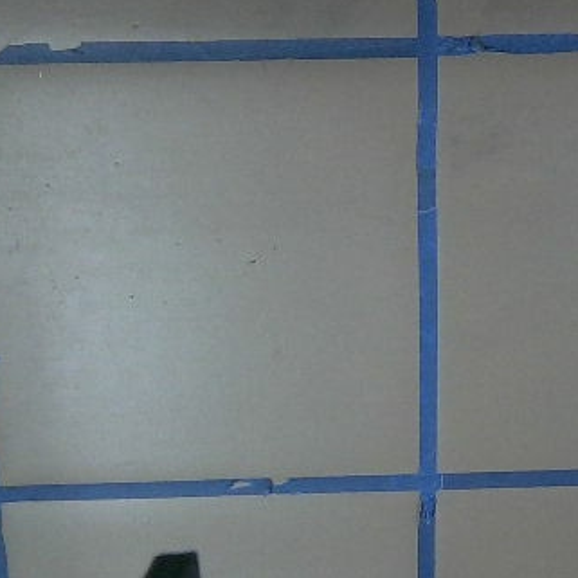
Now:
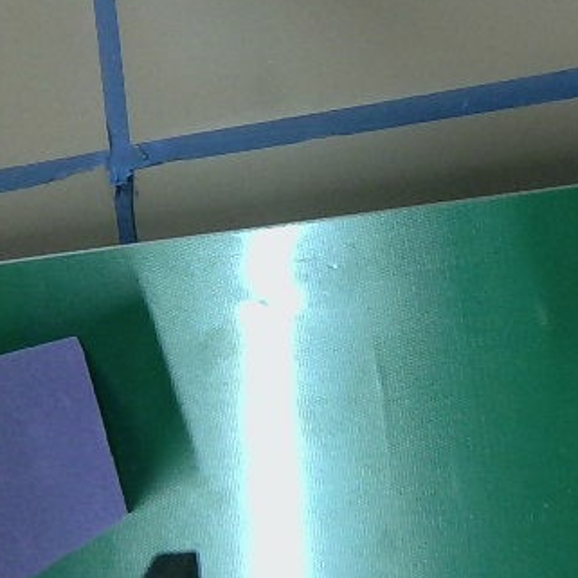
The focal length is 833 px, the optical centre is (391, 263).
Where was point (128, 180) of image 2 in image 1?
out of view
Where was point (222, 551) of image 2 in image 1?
out of view
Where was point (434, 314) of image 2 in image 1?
out of view
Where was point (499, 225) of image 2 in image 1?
out of view
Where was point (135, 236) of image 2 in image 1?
out of view
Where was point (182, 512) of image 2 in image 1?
out of view
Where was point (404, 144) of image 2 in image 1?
out of view
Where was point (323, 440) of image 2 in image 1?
out of view
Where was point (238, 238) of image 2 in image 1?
out of view
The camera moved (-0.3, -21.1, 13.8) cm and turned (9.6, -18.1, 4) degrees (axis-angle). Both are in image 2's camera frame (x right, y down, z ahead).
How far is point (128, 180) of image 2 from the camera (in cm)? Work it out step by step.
Match in image 1: out of view, so can't triangulate
Depth by eye ≈ 34.0 cm
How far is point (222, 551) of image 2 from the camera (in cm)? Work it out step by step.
Match in image 1: out of view, so can't triangulate
Depth by eye ≈ 26.0 cm
